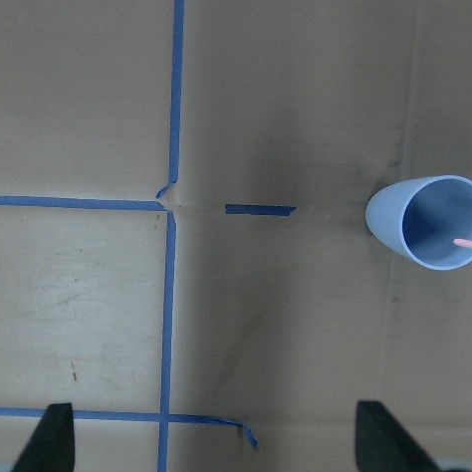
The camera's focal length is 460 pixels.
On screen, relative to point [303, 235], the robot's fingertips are lower.
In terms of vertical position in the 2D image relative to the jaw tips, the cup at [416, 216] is further up.
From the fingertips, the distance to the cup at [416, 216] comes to 40.1 centimeters.
